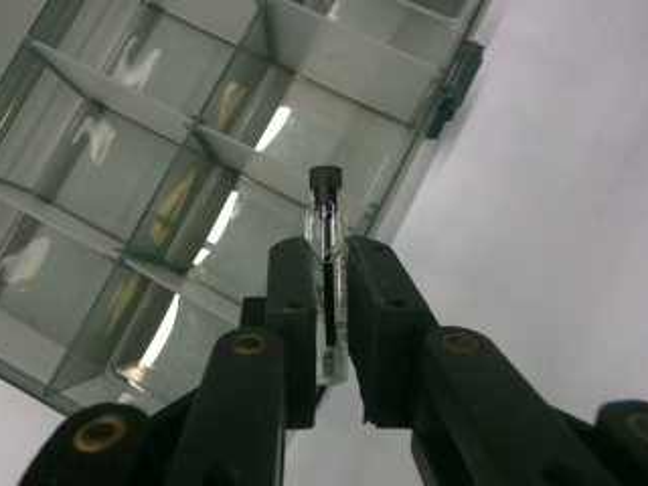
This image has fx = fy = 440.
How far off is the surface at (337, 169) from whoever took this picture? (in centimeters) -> 9.0cm.
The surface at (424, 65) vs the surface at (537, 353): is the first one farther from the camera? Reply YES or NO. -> NO.
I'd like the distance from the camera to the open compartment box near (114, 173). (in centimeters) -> 17.1cm.
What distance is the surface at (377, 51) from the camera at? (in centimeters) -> 13.9cm.
